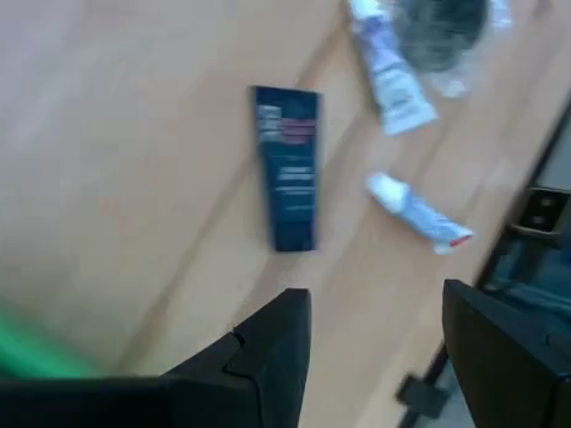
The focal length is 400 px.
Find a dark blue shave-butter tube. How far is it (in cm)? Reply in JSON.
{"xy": [287, 108], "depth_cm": 24.7}
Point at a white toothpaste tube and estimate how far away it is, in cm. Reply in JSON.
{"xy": [406, 206], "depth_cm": 28.3}
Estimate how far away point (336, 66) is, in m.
0.27
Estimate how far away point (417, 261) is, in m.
0.32
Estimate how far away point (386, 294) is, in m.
0.31
